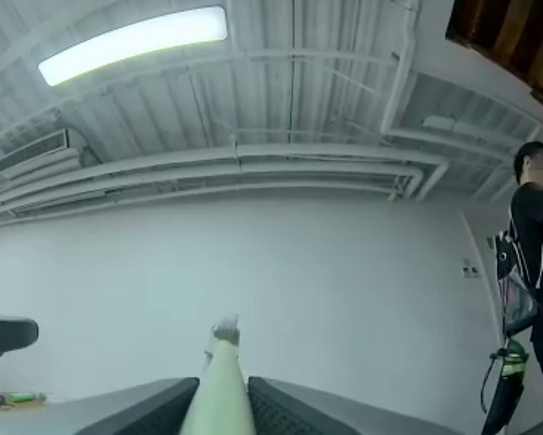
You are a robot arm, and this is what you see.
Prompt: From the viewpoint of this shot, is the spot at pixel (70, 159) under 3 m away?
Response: Yes

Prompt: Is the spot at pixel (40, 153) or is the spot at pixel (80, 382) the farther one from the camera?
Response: The spot at pixel (40, 153)

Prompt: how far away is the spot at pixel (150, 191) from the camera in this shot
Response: 1.94 m

